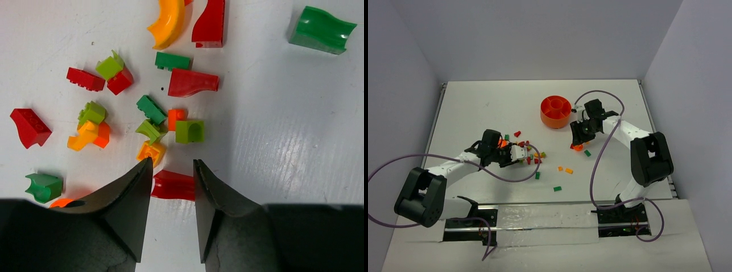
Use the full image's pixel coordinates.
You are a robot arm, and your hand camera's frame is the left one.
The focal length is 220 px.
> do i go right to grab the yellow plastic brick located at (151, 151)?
No
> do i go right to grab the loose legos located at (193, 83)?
Yes
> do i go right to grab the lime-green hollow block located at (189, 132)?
Yes
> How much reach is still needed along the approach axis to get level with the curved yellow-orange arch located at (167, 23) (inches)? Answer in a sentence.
The fingertips would draw even with the curved yellow-orange arch located at (167, 23) after a forward move of 2.9 in.
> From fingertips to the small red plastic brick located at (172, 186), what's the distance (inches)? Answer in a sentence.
Right now, the small red plastic brick located at (172, 186) is 0.9 in from the gripper tips.
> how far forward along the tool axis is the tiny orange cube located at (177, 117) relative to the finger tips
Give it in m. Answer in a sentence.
The forward distance from the fingertips along the approach axis to the tiny orange cube located at (177, 117) is 0.032 m.
